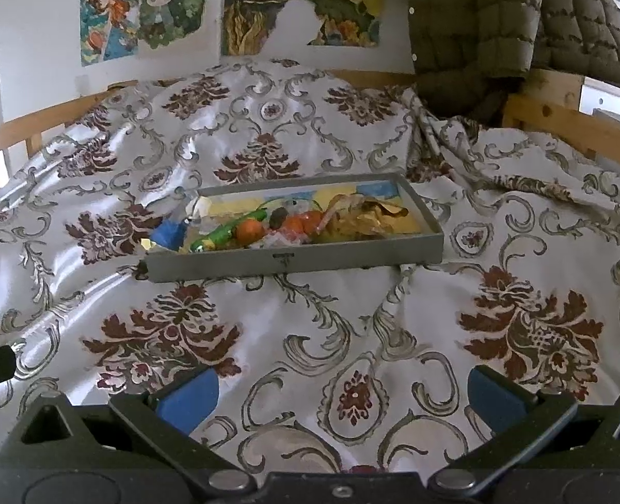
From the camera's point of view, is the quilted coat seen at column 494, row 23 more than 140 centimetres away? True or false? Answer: false
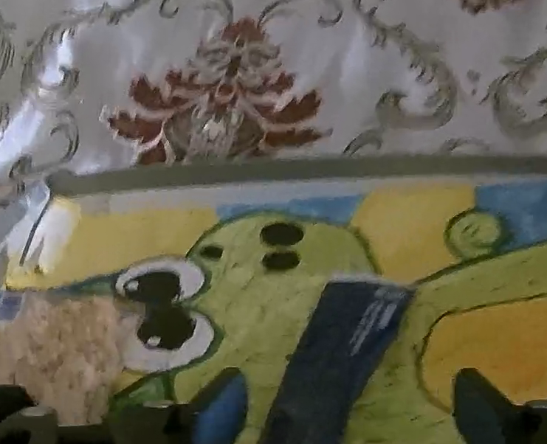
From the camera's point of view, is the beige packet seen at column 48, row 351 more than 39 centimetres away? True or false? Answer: false
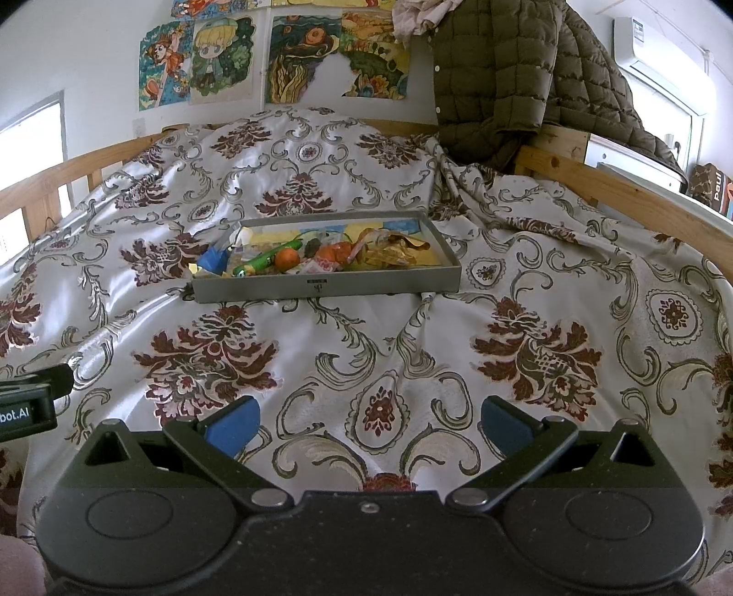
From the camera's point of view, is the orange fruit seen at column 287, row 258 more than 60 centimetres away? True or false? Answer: false
